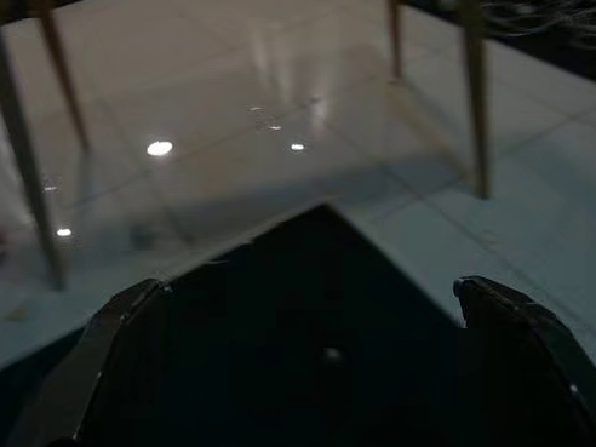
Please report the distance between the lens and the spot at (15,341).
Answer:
about 0.982 m
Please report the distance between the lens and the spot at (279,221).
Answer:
about 1.155 m
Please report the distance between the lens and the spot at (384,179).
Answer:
about 1.231 m
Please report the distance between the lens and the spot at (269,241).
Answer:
about 1.110 m
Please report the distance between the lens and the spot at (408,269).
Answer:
about 1.033 m
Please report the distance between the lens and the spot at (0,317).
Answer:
about 1.026 m
